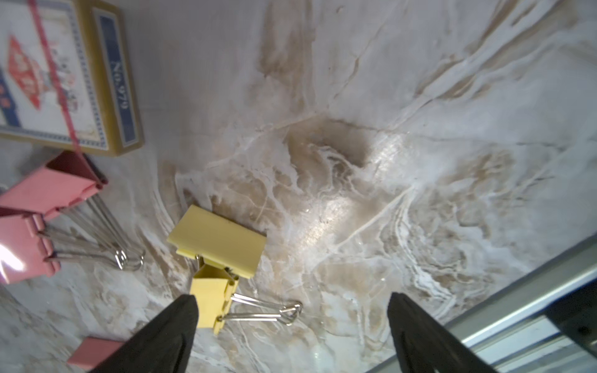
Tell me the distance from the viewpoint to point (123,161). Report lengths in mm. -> Its depth is about 121mm.
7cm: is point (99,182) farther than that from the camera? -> Yep
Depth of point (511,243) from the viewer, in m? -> About 0.124m.
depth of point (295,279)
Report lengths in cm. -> Roughly 14.9cm.
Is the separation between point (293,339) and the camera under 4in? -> Nope
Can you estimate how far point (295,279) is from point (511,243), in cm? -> I get 13.4cm.
